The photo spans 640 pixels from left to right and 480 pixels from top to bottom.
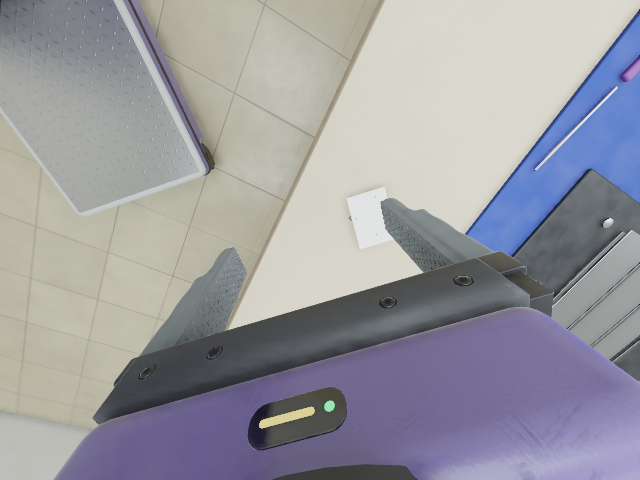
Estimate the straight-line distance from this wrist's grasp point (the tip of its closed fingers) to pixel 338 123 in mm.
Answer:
223

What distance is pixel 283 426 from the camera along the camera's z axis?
0.045 meters

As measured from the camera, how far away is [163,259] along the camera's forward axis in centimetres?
120.8

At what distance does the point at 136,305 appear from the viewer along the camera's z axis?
1302 mm

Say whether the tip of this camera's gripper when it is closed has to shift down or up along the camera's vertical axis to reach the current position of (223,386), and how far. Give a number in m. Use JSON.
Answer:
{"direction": "down", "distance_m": 0.037}

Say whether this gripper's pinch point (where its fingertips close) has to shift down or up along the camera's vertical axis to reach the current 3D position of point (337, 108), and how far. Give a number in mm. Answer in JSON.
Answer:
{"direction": "up", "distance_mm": 175}

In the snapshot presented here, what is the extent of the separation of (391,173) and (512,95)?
0.186 meters

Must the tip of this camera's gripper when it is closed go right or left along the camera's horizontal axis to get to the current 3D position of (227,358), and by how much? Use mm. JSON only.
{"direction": "left", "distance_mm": 18}

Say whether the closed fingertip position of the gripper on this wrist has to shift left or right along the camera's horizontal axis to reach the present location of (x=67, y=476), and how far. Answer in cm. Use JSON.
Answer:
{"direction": "left", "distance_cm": 4.3}

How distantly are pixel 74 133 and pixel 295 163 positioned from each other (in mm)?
741

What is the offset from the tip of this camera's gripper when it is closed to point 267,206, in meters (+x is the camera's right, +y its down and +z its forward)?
(-0.233, -0.152, 0.947)

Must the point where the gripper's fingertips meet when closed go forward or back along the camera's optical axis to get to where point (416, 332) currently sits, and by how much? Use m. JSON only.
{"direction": "back", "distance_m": 0.128}

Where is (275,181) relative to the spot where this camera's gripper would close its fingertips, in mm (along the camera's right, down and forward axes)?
(-189, -256, 905)

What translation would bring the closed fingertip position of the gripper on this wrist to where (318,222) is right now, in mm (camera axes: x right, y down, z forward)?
(4, -27, 209)

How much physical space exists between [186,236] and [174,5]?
855 millimetres

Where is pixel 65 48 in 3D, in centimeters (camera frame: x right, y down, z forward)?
(-74.0, -55.7, 72.1)

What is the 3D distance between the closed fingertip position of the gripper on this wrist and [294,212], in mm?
207

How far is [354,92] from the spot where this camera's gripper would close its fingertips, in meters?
0.244

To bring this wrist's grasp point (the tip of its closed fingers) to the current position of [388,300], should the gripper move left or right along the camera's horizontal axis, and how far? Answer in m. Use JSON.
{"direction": "right", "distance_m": 0.025}

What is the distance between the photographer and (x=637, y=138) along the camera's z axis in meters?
0.362
